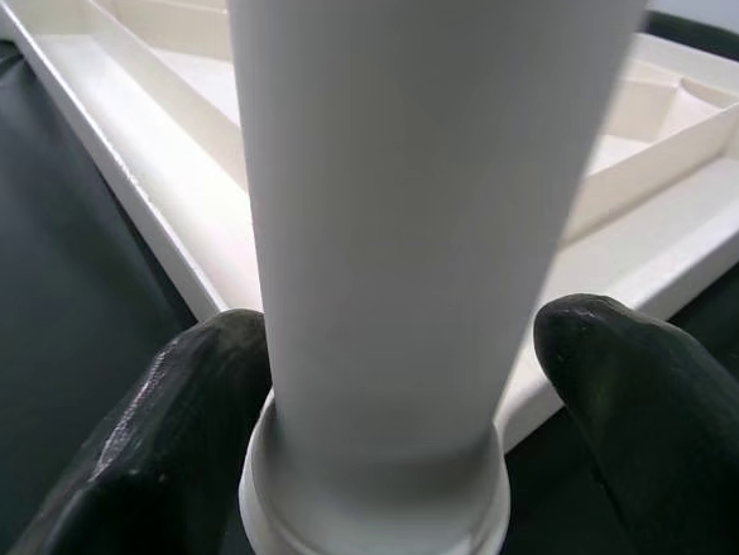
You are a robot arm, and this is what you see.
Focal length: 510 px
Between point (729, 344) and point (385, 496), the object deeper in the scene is point (729, 344).
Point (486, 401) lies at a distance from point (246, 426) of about 35 millimetres.
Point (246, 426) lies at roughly 75 millimetres from the camera.
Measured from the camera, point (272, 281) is 65 millimetres away.
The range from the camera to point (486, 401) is 75 millimetres.
